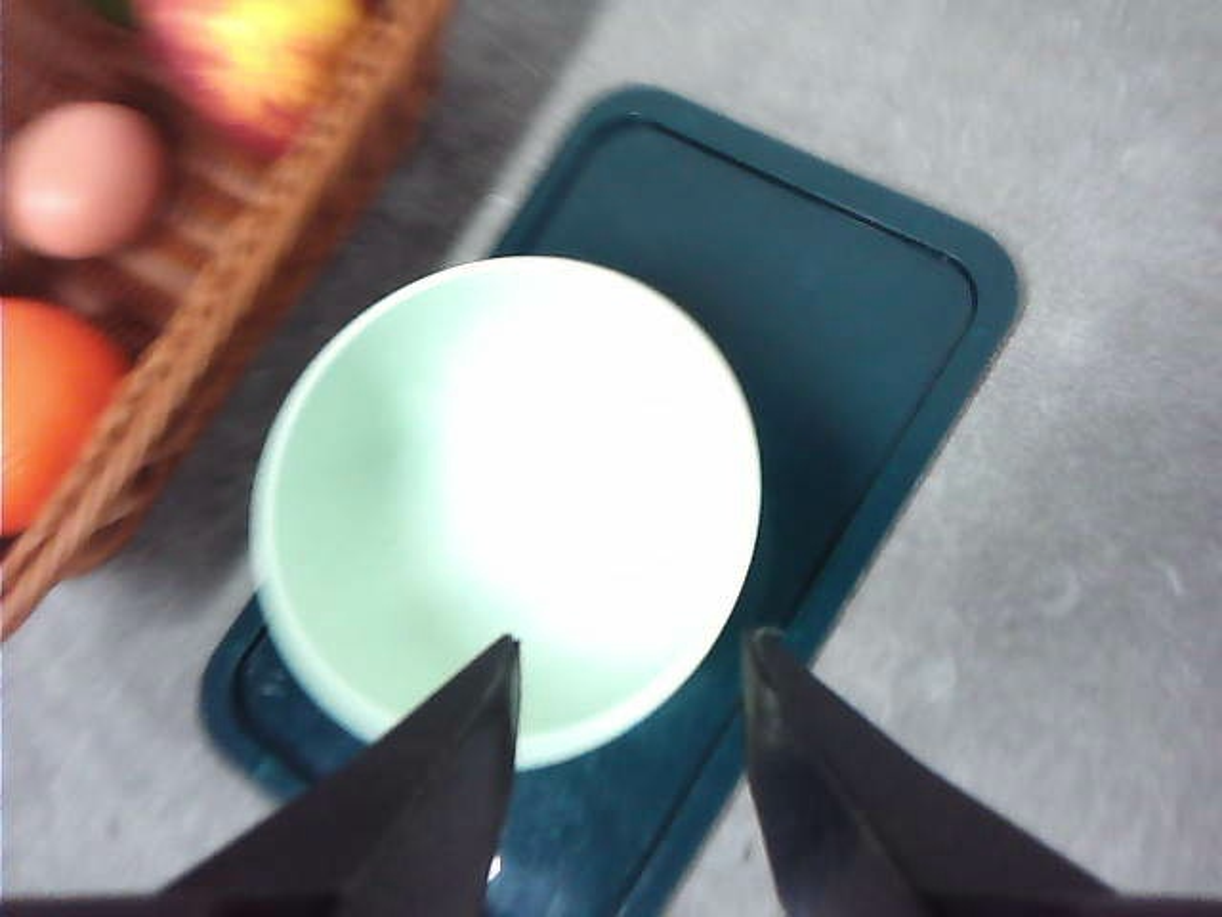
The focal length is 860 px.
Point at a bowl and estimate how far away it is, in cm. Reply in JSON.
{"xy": [516, 453], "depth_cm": 27.3}
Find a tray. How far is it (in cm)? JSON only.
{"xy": [860, 310], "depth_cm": 27.8}
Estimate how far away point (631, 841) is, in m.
0.252
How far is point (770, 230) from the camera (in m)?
0.290
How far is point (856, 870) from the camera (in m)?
0.078
